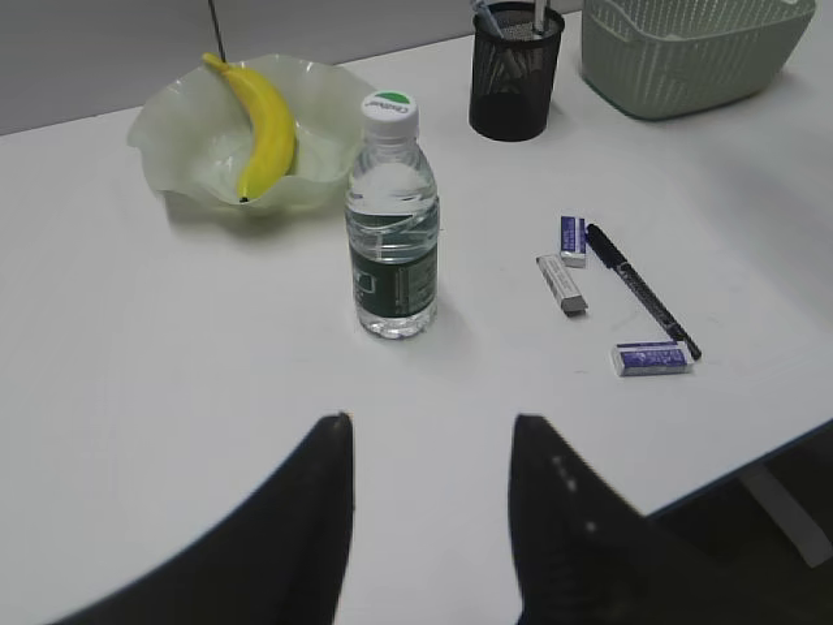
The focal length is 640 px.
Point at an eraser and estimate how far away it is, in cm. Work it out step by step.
Location: (634, 358)
Opposite edges: (613, 360), (691, 356)
Size in pixels = sqrt((691 - 613)**2 + (360 - 356)**2) = 78 px
True size ~ 5.3 cm
Depth = focal length * true size / size in pixels = 640 * 5.3 / 78 = 43.5 cm
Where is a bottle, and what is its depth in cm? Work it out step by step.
Location: (392, 211)
Opposite edges: (346, 214), (437, 214)
Size in pixels = 437 - 346 = 91 px
True size ~ 5.5 cm
Depth = focal length * true size / size in pixels = 640 * 5.5 / 91 = 38.7 cm
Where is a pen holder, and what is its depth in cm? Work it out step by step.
Location: (513, 64)
Opposite edges: (472, 64), (553, 79)
Size in pixels = sqrt((553 - 472)**2 + (79 - 64)**2) = 82 px
True size ~ 7.5 cm
Depth = focal length * true size / size in pixels = 640 * 7.5 / 82 = 58.5 cm
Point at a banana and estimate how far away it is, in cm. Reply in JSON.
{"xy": [273, 123], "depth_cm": 57.4}
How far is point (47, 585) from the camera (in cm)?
33.7
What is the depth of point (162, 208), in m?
0.547
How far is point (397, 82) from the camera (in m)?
0.699
